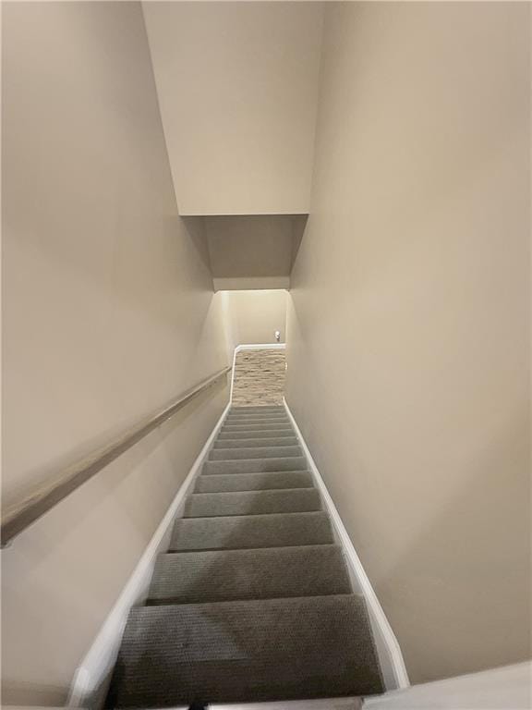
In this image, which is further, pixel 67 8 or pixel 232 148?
pixel 232 148

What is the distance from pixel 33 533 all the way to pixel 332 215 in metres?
1.67

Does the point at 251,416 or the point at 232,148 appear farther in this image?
the point at 251,416

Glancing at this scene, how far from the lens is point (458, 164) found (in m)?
0.55

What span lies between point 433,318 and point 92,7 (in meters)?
1.60

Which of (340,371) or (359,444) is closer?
(359,444)

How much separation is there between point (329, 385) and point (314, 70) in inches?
73.8

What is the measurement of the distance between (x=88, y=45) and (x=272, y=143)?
1281mm

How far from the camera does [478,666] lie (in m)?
0.56

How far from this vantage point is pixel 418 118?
67 centimetres

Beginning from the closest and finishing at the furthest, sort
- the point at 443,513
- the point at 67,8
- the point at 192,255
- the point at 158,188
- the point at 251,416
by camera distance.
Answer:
the point at 443,513
the point at 67,8
the point at 158,188
the point at 192,255
the point at 251,416

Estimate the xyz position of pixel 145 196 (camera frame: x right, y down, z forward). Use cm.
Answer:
(-61, -80, 147)

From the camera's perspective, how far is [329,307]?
5.38 ft

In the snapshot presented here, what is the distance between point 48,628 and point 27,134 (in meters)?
1.19

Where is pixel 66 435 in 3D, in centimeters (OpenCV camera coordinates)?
(-54, 22, 78)

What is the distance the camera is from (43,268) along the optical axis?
0.73m

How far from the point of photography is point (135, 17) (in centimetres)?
142

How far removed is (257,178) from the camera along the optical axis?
7.19 ft

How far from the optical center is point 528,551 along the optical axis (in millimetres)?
446

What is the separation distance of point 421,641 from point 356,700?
13.3 inches

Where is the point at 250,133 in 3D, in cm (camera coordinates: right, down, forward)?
(-10, -150, 196)

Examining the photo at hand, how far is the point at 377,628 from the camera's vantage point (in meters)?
0.98

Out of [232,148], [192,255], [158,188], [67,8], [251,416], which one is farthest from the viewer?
[251,416]
